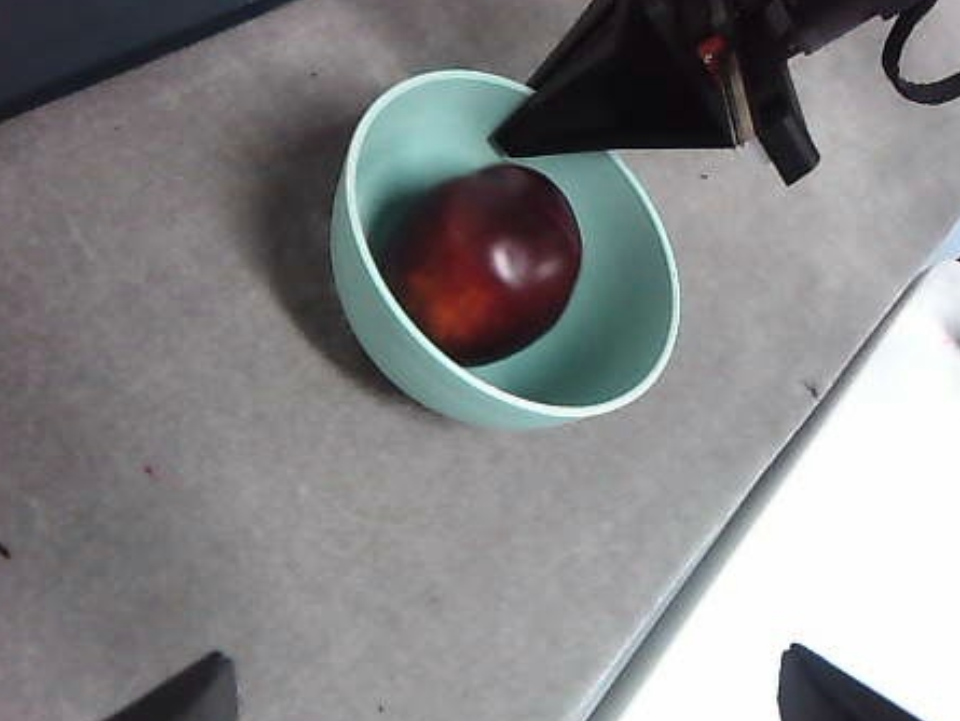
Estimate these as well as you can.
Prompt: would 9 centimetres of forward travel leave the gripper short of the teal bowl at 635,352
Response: Yes

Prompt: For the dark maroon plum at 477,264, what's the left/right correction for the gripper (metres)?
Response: 0.01 metres left

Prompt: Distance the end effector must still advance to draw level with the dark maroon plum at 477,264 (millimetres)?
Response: 188 millimetres

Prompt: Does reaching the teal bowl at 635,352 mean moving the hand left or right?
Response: Right

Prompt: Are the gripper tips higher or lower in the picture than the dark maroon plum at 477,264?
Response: Lower

